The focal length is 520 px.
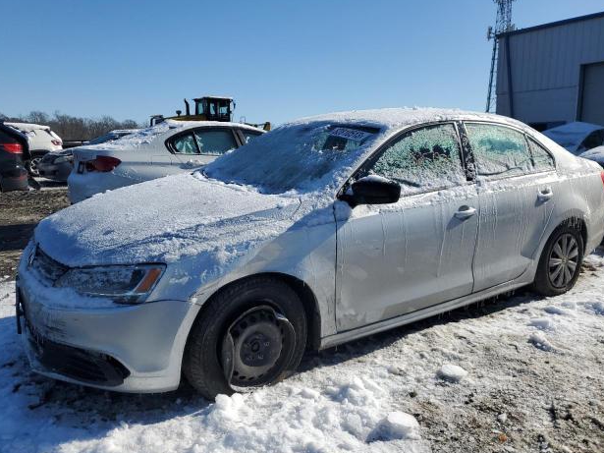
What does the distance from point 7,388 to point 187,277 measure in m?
1.30

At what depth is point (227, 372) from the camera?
2.67 m

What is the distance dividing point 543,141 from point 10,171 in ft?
27.3

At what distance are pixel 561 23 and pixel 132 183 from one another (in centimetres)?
2322

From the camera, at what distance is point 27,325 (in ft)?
9.24

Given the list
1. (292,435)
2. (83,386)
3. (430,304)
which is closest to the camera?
(292,435)

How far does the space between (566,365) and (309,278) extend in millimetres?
1712

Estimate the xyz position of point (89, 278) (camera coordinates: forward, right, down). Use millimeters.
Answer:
(2492, -1014, 249)

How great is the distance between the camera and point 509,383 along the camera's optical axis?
2960 millimetres

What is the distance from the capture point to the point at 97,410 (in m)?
2.69

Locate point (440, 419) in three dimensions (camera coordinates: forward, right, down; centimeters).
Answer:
(262, 69, 96)

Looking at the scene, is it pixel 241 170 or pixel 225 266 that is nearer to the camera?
pixel 225 266

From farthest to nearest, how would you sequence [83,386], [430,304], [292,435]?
[430,304] > [83,386] > [292,435]

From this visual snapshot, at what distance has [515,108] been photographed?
1012 inches

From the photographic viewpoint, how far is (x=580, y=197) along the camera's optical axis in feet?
14.2

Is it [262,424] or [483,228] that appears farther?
[483,228]

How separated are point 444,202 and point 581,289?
2055 mm

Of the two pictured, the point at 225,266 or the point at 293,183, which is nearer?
the point at 225,266

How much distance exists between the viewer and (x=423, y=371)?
10.1 ft

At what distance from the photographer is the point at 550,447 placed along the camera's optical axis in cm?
241

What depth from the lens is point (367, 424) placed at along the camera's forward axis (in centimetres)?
250

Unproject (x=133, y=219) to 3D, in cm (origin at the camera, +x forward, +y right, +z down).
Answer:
(283, -92, -4)

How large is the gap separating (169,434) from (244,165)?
193cm
